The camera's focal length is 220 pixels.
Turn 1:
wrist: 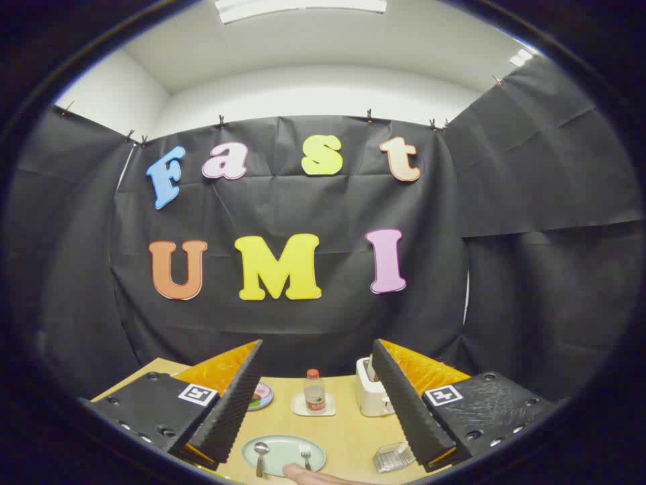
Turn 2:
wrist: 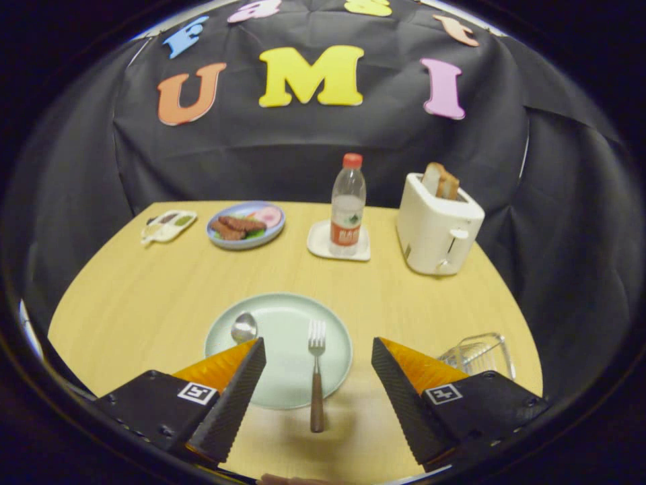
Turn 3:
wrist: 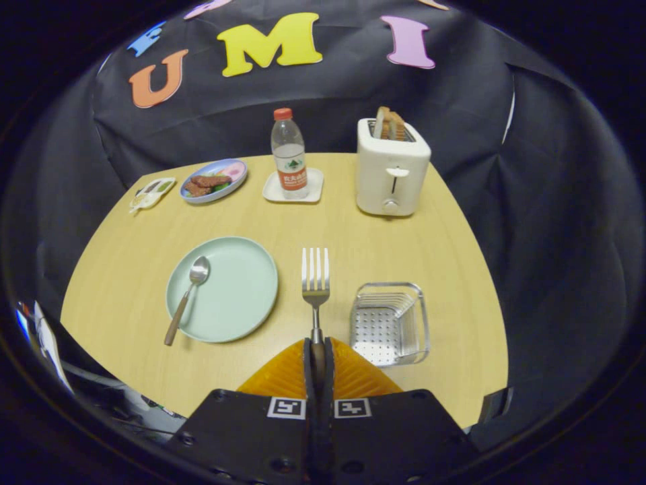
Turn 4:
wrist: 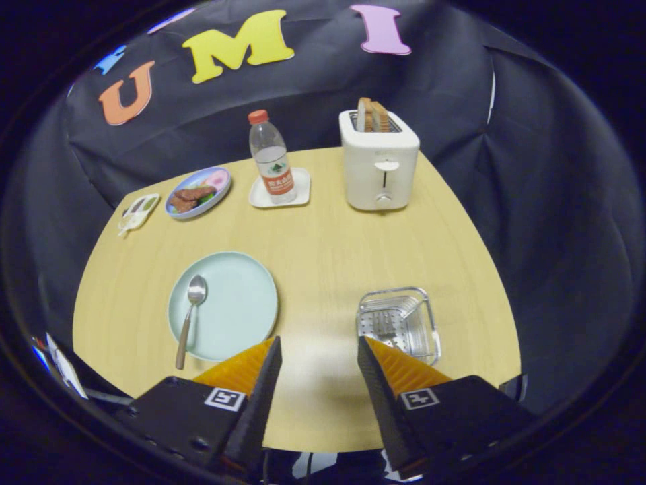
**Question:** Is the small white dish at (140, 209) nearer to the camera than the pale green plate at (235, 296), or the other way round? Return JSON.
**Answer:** {"answer": "pale green plate"}

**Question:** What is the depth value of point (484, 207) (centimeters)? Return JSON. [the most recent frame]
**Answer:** {"answer_cm": 66.7}

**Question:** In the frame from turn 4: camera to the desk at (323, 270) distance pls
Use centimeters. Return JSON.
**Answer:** {"answer_cm": 34.9}

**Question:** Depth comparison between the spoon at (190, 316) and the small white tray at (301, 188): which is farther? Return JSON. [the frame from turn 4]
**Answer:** {"answer": "small white tray"}

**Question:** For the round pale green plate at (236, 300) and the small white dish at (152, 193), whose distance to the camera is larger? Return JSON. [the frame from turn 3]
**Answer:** {"answer": "small white dish"}

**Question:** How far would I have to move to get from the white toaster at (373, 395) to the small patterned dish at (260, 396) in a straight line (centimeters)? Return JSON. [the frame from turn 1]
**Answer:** {"answer_cm": 39.9}

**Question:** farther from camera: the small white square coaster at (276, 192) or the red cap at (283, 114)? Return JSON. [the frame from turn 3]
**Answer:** {"answer": "small white square coaster"}

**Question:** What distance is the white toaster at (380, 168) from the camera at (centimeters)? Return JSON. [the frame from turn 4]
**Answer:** {"answer_cm": 31.3}

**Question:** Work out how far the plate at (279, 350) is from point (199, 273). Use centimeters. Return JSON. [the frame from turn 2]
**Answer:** {"answer_cm": 24.9}

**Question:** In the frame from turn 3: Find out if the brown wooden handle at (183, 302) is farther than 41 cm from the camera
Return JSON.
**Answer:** {"answer": false}

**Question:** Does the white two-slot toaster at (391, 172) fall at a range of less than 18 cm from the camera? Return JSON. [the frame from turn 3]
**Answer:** {"answer": false}

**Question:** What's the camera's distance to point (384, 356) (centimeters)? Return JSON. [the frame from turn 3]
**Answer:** {"answer_cm": 24.4}

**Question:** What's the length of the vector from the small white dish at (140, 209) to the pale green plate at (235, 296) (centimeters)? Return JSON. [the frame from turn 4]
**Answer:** {"answer_cm": 51.8}

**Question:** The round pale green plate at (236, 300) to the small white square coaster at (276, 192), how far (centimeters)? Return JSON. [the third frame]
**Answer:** {"answer_cm": 30.2}

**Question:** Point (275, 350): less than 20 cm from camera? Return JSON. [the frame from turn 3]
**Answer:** {"answer": false}

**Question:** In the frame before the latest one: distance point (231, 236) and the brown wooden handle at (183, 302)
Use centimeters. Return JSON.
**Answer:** {"answer_cm": 15.8}

